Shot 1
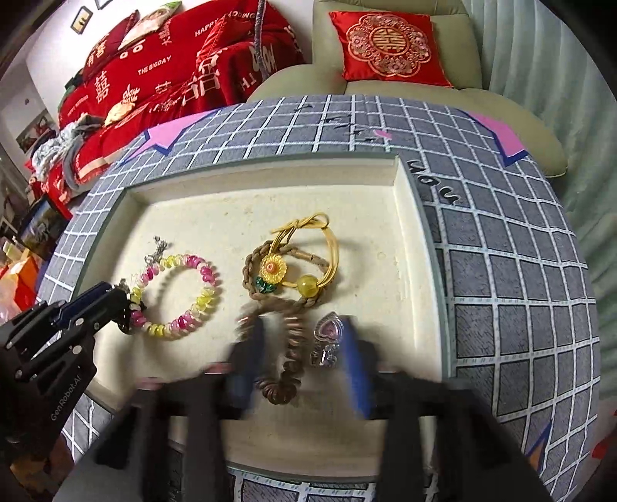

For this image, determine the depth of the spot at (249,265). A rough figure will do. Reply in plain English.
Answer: The camera sees the spot at (249,265) at a depth of 16 cm.
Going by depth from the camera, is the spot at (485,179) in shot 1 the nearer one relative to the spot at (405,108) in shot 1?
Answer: yes
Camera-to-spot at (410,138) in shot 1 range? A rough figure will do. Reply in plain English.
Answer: The depth at the spot at (410,138) in shot 1 is 23 cm.
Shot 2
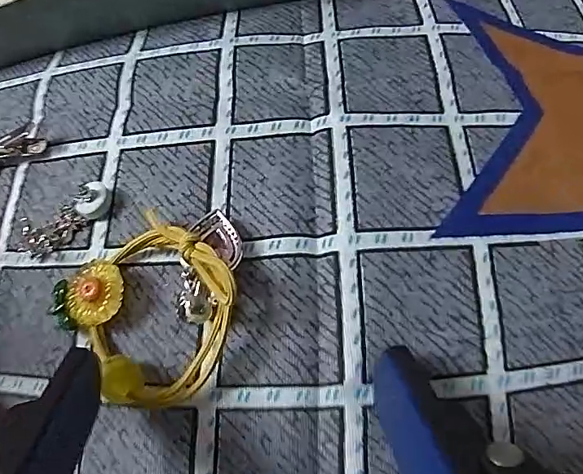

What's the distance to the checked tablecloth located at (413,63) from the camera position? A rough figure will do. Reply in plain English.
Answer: From the viewpoint of this photo, the checked tablecloth located at (413,63) is 17 cm away.
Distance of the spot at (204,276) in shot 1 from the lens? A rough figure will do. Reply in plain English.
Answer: Along the camera's viewing axis, the spot at (204,276) in shot 1 is 16 cm out.
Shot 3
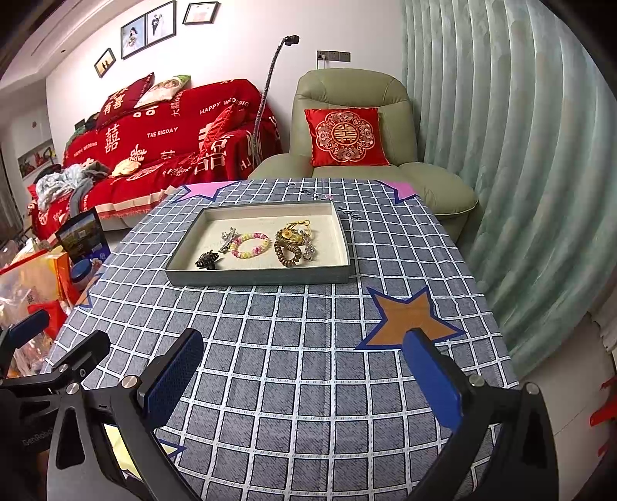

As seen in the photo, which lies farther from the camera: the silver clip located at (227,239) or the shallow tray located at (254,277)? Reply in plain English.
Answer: Between the shallow tray located at (254,277) and the silver clip located at (227,239), the one that lies farther from the camera is the silver clip.
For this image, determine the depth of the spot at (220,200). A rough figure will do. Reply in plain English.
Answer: The camera sees the spot at (220,200) at a depth of 59 cm.
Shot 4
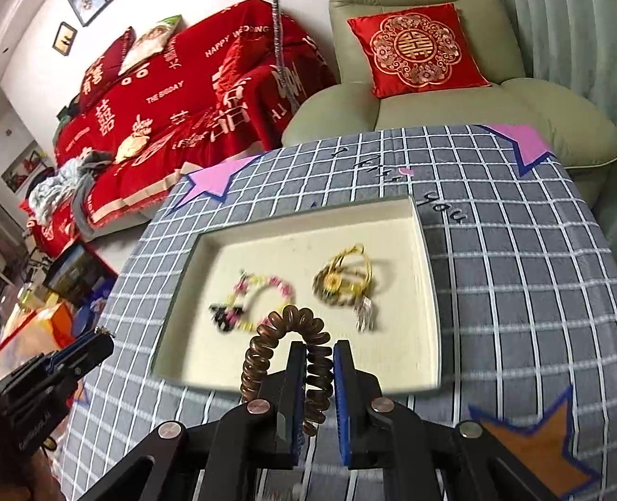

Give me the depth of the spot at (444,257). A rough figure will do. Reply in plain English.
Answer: From where the picture was taken, the spot at (444,257) is about 28 cm away.
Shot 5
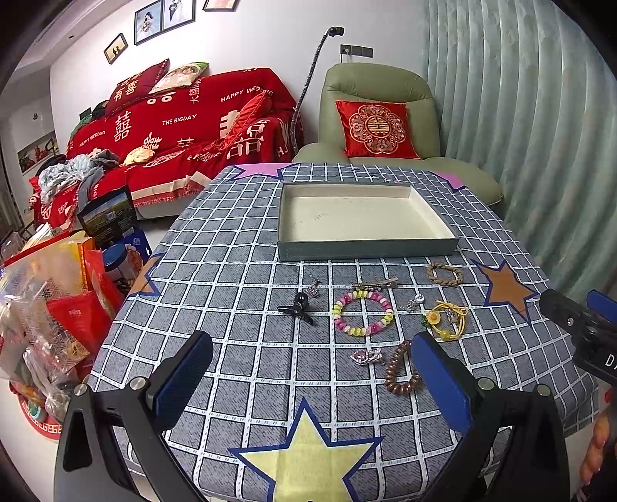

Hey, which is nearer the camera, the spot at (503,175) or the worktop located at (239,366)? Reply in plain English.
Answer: Between the spot at (503,175) and the worktop located at (239,366), the one more in the foreground is the worktop located at (239,366).
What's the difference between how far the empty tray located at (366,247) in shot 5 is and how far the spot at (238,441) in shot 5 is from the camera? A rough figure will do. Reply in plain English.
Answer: Relative to the spot at (238,441) in shot 5, the empty tray located at (366,247) in shot 5 is further back by 17 cm.
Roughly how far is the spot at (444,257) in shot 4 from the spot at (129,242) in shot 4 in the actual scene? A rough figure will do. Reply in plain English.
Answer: The actual distance between the spot at (444,257) in shot 4 and the spot at (129,242) in shot 4 is close to 182 cm.
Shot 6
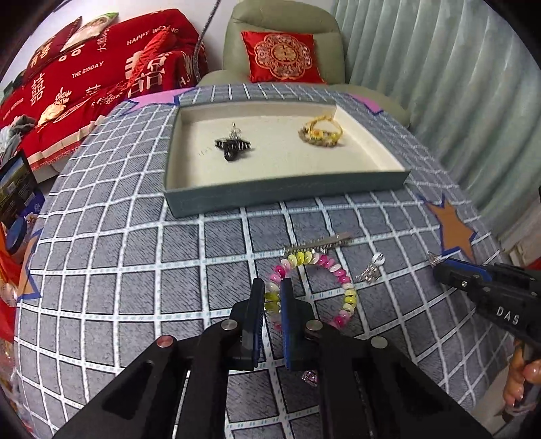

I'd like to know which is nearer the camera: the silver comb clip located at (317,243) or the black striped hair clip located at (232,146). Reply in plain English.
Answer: Of the black striped hair clip located at (232,146) and the silver comb clip located at (317,243), the one nearer the lens is the silver comb clip.
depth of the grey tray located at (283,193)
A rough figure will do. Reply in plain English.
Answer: The depth of the grey tray located at (283,193) is 20 cm.
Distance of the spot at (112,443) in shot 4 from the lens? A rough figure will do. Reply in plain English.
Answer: The depth of the spot at (112,443) in shot 4 is 25 cm.
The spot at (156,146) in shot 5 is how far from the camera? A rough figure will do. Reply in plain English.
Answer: The distance between the lens and the spot at (156,146) in shot 5 is 139 cm.
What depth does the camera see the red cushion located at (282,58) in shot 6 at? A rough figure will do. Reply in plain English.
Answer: The camera's distance to the red cushion located at (282,58) in shot 6 comes out to 79 cm.
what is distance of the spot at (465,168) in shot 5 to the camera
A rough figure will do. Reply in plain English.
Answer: The picture puts the spot at (465,168) in shot 5 at a depth of 93 cm.
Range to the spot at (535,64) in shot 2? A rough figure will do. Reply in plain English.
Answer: The distance from the camera to the spot at (535,64) in shot 2 is 17 cm.
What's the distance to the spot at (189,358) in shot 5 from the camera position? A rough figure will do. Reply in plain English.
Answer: The camera's distance to the spot at (189,358) in shot 5 comes out to 8 cm.
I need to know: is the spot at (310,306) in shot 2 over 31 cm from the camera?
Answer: no
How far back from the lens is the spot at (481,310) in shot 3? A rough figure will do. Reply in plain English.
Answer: The spot at (481,310) in shot 3 sits 29 cm from the camera.
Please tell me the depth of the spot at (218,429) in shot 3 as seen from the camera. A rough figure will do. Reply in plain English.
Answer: From where the picture was taken, the spot at (218,429) in shot 3 is about 19 cm away.
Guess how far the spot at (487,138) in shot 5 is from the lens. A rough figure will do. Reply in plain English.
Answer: Looking through the camera, the spot at (487,138) in shot 5 is about 88 cm away.
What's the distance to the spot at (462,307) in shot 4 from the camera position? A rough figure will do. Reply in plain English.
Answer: The camera is separated from the spot at (462,307) in shot 4 by 24 cm.
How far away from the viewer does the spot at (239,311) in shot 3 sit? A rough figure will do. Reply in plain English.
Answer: From where the picture was taken, the spot at (239,311) in shot 3 is about 32 cm away.
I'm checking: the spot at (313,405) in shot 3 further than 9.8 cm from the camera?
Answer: yes
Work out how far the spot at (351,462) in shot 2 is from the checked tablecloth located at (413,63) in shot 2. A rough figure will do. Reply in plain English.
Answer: The distance separating the spot at (351,462) in shot 2 and the checked tablecloth located at (413,63) in shot 2 is roughly 13 cm.
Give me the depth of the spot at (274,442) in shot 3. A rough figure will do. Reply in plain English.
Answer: The z-distance from the camera to the spot at (274,442) in shot 3 is 19 cm.
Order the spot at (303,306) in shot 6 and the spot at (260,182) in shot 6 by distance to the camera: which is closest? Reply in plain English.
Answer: For the spot at (303,306) in shot 6 versus the spot at (260,182) in shot 6, closer to the camera is the spot at (303,306) in shot 6.
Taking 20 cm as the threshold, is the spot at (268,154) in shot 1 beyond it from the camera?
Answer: yes
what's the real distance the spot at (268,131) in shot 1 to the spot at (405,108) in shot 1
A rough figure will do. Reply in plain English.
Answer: The spot at (268,131) in shot 1 and the spot at (405,108) in shot 1 are 21 cm apart.
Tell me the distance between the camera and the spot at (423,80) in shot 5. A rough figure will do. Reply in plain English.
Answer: Relative to the camera, the spot at (423,80) in shot 5 sits at a depth of 110 cm.
